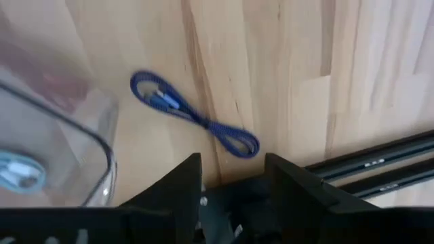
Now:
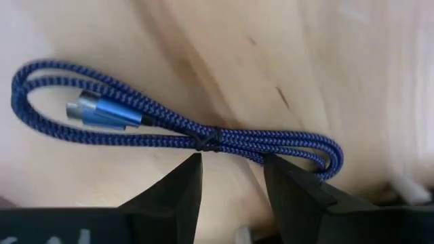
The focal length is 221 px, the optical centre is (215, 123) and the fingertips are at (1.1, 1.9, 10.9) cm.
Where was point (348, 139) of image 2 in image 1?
[261, 133]
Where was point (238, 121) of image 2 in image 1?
[215, 113]
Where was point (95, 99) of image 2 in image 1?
[163, 93]
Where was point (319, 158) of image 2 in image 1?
[249, 145]
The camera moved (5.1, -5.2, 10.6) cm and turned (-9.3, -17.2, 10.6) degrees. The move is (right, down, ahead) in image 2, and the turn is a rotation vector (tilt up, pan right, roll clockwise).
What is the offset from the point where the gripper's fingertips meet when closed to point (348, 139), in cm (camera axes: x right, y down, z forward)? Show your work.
Match in image 1: (261, 133)
Lens distortion: small
Corrected for the turn = (261, 133) rotated by (9.3, 17.2, -10.6) degrees = (336, 79)
Disparity in y = 79 - 139 = -60 px
Pixels from centre = 79 - 123 = -44 px
Depth = (focal length × move down - pixels from centre × move ahead) / disparity = (221 × (-5.2) - (-44) × 10.6) / (-60) = (-1149.2 - (-466.4)) / (-60) = -682.8 / (-60) = 11.4 cm
Right of the camera = (x - centre x) × depth / focal length = (348 - 215) × 11.4 / 221 = 6.9 cm
Down from the camera = (y - centre y) × depth / focal length = (139 - 123) × 11.4 / 221 = 0.8 cm
From the fingertips = (right, down, depth) - fingertips = (6.9, 0.8, 11.4) - (1.1, 1.9, 10.9) = (5.8, -1.1, 0.5) cm
Would the fingertips close on that exact spot? no
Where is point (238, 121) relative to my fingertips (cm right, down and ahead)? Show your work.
Match in image 1: (215, 113)
Lens distortion: small
Corrected for the turn = (215, 113) rotated by (9.3, 17.2, -10.6) degrees = (278, 69)
Disparity in y = 69 - 121 = -52 px
Pixels from centre = 69 - 123 = -54 px
Depth = (focal length × move down - pixels from centre × move ahead) / disparity = (221 × (-5.2) - (-54) × 10.6) / (-52) = (-1149.2 - (-572.4)) / (-52) = -576.8 / (-52) = 11.1 cm
Right of the camera = (x - centre x) × depth / focal length = (238 - 215) × 11.1 / 221 = 1.2 cm
Down from the camera = (y - centre y) × depth / focal length = (121 - 123) × 11.1 / 221 = -0.1 cm
From the fingertips = (right, down, depth) - fingertips = (1.2, -0.1, 11.1) - (1.1, 1.9, 10.9) = (0.1, -2.0, 0.2) cm
Would the fingertips close on that exact spot? maybe
